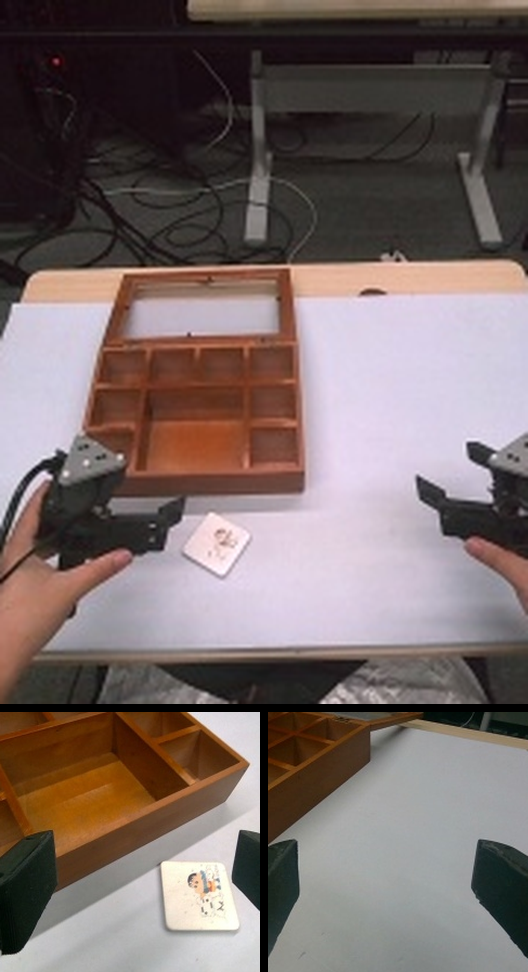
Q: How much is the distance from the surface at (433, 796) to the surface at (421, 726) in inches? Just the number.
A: 8.4
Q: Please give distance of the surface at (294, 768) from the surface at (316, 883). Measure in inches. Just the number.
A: 4.4
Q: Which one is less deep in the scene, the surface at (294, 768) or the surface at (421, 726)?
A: surface at (294, 768)
